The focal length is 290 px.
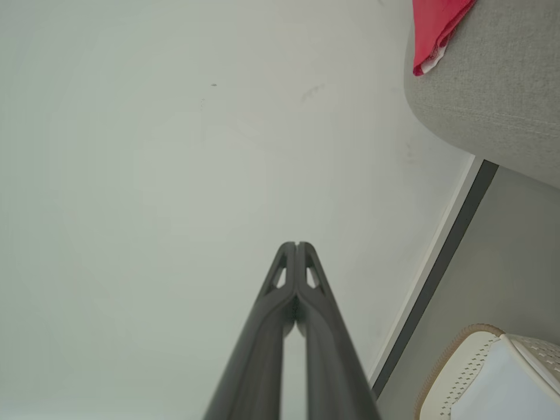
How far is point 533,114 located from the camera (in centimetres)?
18.6

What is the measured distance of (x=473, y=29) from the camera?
0.230 meters

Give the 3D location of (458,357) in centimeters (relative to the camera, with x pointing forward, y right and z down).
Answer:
(42.9, 29.6, 24.5)

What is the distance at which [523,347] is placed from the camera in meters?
0.336

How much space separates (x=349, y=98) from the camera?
0.531 metres

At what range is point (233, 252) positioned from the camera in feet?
2.108

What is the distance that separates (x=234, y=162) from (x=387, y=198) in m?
0.329

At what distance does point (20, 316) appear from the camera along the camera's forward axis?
680mm

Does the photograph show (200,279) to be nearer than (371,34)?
No

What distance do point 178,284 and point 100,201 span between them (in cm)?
24.0

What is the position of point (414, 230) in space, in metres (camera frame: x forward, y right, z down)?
(0.637, 0.310, 0.047)

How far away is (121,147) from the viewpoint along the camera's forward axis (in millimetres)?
550

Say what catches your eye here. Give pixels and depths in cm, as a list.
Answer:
- clothing [437,29]: 25.7 cm
- seat [557,93]: 16.4 cm

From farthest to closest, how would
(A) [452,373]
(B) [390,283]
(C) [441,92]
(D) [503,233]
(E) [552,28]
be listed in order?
(B) [390,283], (D) [503,233], (A) [452,373], (C) [441,92], (E) [552,28]

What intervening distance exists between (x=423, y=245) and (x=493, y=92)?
1.643 ft

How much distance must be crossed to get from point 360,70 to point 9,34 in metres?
0.580

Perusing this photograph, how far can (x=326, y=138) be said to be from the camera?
556 mm

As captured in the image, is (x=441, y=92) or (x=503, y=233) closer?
(x=441, y=92)
